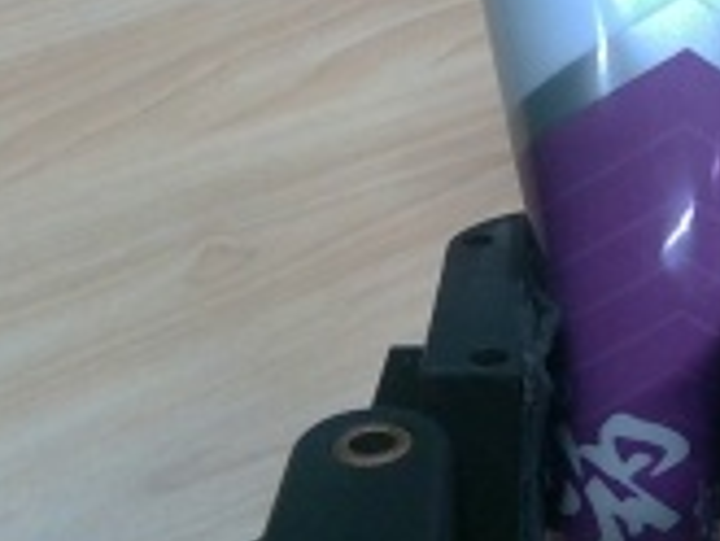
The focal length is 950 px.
Depth reading at the point at (499, 438) (cm)? A rough figure will do. Write numbers in words.
=> eight centimetres
Is the point at (250, 89) more than 80 centimetres from where the picture was taken?
=> nope
Check whether the distance from the camera to the point at (259, 490) exceeds 60 centimetres.
=> nope
Give me the range from the camera to the point at (495, 255). Answer in cm. A rough figure will do. Write numbers in words.
=> ten centimetres
Which of the point at (189, 6) and the point at (211, 512) is the camera farther from?
=> the point at (189, 6)
